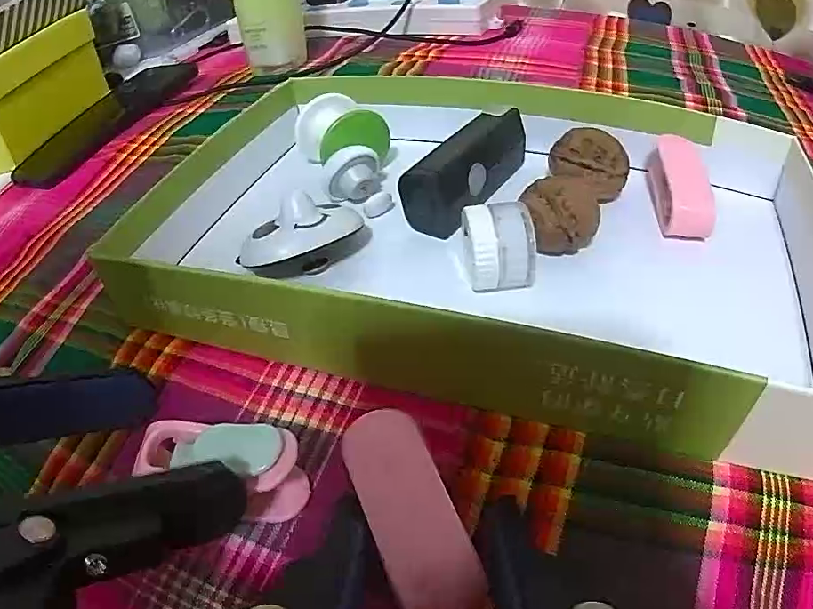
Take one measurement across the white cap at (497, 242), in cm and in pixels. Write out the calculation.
Actual size ≈ 2.7 cm
Endpoints: (495, 203), (501, 289)
Size in the image = √((501 − 495)² + (289 − 203)²) = 86 px
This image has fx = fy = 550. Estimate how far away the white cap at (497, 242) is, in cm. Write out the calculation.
Depth = focal length × actual size / size in the image = 550 × 2.7 / 86 = 17.3 cm
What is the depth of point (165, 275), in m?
0.150
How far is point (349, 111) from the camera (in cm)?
22.5
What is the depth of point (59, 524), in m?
0.081
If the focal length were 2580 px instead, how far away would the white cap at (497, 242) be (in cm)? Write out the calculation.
Depth = focal length × actual size / size in the image = 2580 × 2.7 / 86 = 81.0 cm
